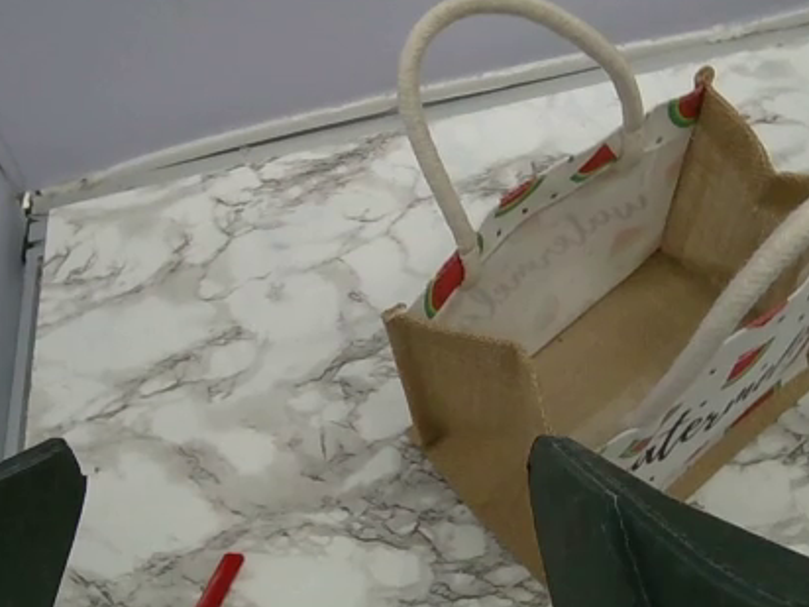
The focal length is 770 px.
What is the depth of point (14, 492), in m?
0.12
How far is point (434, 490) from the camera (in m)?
0.47
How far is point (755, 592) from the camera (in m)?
0.07
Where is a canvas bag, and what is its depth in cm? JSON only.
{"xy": [645, 299], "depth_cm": 50.2}
